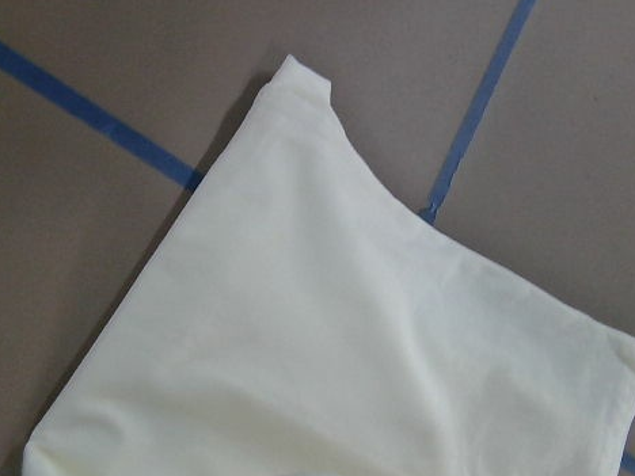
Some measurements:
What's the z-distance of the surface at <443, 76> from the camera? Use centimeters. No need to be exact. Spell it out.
thirty-six centimetres
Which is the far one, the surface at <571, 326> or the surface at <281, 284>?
the surface at <571, 326>
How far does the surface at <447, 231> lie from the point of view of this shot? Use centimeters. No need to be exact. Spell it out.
thirty-six centimetres
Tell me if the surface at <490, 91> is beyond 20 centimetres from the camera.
yes
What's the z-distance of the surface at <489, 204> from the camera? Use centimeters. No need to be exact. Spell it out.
thirty-seven centimetres
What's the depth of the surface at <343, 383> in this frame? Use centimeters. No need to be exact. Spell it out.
thirty-two centimetres
